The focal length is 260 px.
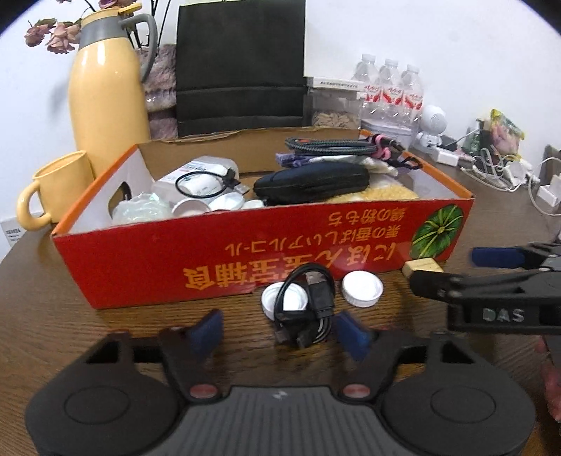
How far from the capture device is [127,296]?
160 mm

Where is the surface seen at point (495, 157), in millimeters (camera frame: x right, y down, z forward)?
(649, -291, 547)

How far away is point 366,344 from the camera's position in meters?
0.100

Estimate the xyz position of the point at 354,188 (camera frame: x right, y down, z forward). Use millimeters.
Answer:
(59, -53, 200)

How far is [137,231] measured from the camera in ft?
0.426

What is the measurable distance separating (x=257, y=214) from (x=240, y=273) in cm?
4.6

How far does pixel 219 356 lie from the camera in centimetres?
14.6

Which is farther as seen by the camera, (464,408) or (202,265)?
(202,265)

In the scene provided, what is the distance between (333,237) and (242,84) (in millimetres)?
417

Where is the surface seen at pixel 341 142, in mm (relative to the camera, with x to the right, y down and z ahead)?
(50, -92, 198)

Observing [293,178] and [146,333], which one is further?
[293,178]

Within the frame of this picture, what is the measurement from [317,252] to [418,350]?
0.330 feet

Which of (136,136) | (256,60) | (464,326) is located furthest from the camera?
(256,60)

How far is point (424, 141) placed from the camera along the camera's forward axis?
564 millimetres

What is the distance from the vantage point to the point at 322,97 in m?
0.436

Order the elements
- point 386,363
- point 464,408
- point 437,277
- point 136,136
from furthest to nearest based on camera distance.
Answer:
point 136,136 > point 437,277 > point 386,363 > point 464,408

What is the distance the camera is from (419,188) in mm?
246

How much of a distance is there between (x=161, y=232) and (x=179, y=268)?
1.16 inches

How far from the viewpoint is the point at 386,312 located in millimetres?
174

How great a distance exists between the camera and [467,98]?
0.516 m

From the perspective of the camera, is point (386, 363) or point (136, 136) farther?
point (136, 136)

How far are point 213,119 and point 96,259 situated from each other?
41.8 cm

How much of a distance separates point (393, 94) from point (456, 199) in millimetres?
472
